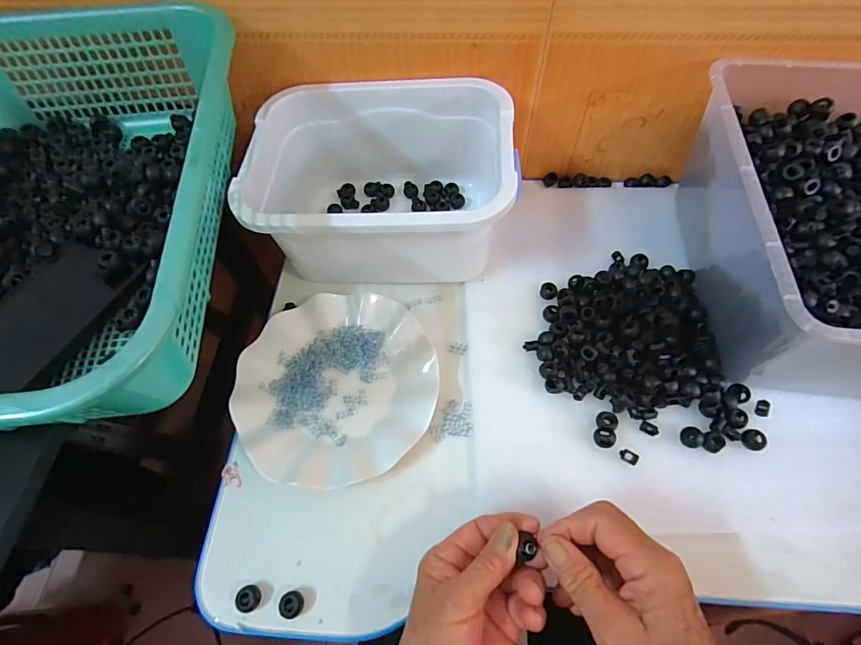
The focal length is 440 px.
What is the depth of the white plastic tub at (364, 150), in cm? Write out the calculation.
Edges: (228, 186), (519, 186)
Physical size ~ 30.1 cm
Size in the image = 519 - 228 = 291 px
Distance = focal length * physical size / size in the image = 440 * 30.1 / 291 = 45.5 cm
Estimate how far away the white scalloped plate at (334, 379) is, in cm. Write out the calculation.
Edges: (231, 392), (439, 392)
Physical size ~ 19.1 cm
Size in the image = 439 - 231 = 208 px
Distance = focal length * physical size / size in the image = 440 * 19.1 / 208 = 40.4 cm
